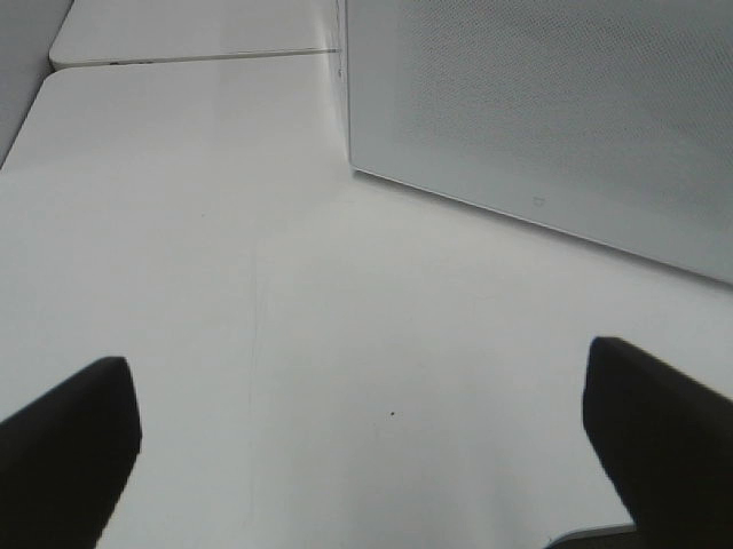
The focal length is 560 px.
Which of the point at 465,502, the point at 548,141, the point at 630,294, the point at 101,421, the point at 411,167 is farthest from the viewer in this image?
the point at 411,167

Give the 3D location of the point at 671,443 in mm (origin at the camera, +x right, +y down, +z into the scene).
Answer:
(50, 32, 93)

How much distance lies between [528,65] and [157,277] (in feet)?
1.07

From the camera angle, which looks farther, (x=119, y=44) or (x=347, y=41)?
(x=119, y=44)

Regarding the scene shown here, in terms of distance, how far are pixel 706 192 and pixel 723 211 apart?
0.063 feet

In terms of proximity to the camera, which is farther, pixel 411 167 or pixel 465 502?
pixel 411 167

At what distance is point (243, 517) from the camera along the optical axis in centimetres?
34.3

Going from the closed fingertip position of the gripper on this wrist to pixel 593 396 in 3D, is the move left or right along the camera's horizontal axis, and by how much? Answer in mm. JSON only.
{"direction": "right", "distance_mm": 48}

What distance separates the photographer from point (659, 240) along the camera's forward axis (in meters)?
0.44

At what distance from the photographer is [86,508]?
100mm

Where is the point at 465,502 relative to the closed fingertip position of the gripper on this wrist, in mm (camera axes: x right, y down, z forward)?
(62, 123, 226)

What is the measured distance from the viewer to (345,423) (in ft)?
1.25

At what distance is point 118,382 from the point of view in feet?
0.37

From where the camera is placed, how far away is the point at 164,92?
652mm

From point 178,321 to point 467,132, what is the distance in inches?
10.52

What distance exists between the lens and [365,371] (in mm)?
408

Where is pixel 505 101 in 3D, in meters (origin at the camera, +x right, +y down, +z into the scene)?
(0.099, -0.104, 0.397)

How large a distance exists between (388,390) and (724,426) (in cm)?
32.5

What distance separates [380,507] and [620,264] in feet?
0.91

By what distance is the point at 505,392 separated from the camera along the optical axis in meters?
0.40

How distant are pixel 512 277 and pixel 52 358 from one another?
0.36 m

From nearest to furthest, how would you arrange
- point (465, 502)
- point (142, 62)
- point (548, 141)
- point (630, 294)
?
point (465, 502)
point (548, 141)
point (630, 294)
point (142, 62)

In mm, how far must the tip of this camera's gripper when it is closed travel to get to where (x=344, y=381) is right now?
289

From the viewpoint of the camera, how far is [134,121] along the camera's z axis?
0.61 meters

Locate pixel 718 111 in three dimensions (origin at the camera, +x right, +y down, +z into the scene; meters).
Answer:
(0.212, -0.083, 0.341)

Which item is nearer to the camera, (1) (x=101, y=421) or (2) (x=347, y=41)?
(1) (x=101, y=421)

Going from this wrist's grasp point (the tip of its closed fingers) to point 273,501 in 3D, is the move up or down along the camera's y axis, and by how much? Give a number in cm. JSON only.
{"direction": "down", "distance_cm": 12.3}
